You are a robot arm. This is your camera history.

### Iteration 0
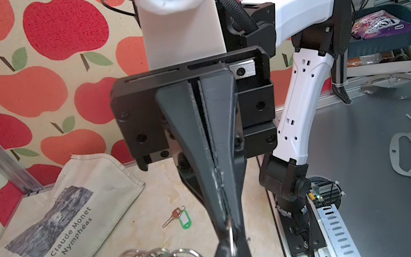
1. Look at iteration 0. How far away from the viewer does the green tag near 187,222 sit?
Approximately 25 in.
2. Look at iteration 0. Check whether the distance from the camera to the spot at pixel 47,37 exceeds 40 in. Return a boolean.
False

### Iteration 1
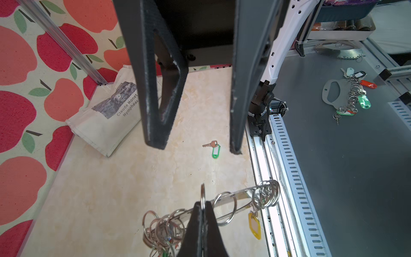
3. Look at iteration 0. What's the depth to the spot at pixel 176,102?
Roughly 6 in from the viewpoint.
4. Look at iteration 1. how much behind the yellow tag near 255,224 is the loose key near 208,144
Close to 5 in.
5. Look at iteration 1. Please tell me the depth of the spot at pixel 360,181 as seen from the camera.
About 15 in from the camera.
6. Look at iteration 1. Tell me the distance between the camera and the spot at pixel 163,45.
About 4 in.
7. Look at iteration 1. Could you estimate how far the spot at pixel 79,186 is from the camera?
The depth is 20 in.
